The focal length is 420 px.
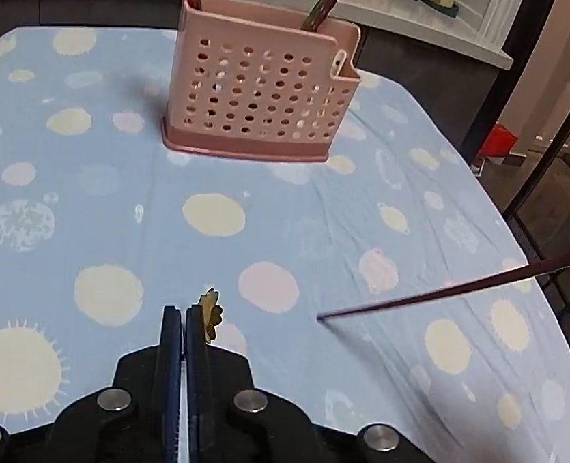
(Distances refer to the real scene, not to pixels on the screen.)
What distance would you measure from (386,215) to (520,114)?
2.230 metres

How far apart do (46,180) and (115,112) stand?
5.03 inches

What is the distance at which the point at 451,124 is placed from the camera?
3.973 ft

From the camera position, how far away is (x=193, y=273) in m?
0.311

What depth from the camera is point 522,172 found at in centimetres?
249.9

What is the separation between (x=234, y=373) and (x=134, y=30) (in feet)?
1.830

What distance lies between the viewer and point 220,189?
38.2cm

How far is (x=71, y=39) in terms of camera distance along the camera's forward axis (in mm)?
473

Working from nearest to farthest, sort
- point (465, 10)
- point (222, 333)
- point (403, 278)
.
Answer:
point (222, 333)
point (403, 278)
point (465, 10)

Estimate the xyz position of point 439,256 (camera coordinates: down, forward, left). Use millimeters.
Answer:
(27, 424, -166)

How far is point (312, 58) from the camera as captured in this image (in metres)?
0.361

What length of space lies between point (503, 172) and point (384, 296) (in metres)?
2.470

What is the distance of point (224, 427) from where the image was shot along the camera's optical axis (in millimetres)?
77

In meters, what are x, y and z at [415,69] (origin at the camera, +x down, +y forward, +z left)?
(-0.409, 1.013, -0.361)

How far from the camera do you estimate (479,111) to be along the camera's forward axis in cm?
120.7

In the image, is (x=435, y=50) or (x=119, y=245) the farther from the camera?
(x=435, y=50)

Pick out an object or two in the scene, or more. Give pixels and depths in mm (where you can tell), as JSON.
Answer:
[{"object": "pink perforated utensil basket", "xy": [258, 100], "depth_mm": 381}, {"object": "chopstick", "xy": [429, 296]}, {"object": "gold spoon", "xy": [208, 315]}]

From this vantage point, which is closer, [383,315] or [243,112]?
[383,315]
